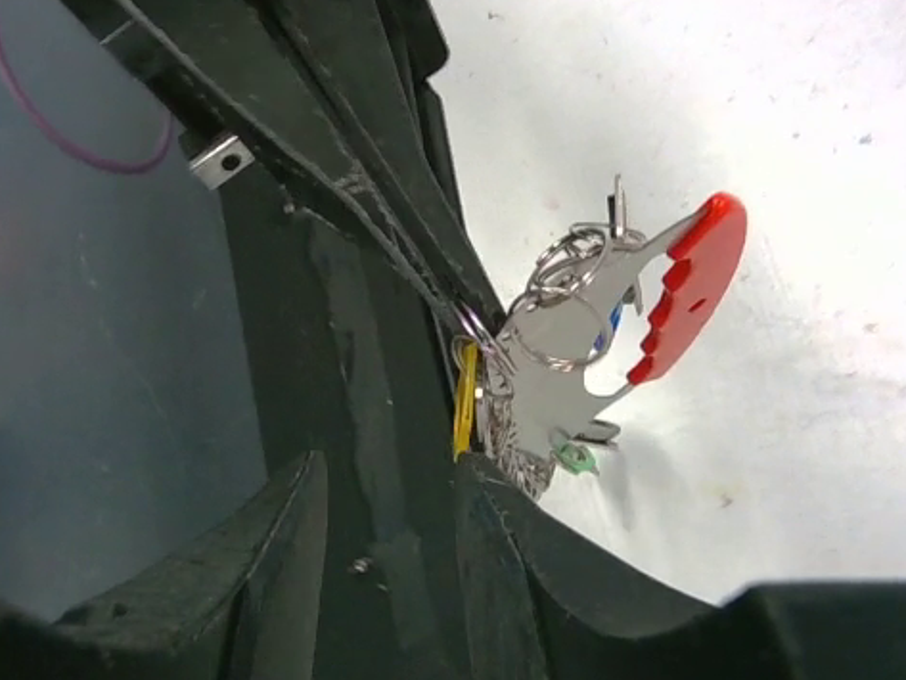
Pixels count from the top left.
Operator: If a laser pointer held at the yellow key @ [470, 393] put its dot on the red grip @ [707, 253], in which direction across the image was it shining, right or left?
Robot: right
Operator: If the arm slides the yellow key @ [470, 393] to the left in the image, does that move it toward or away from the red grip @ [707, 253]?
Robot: away from
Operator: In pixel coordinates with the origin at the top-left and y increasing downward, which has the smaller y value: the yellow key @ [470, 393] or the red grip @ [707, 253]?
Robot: the red grip
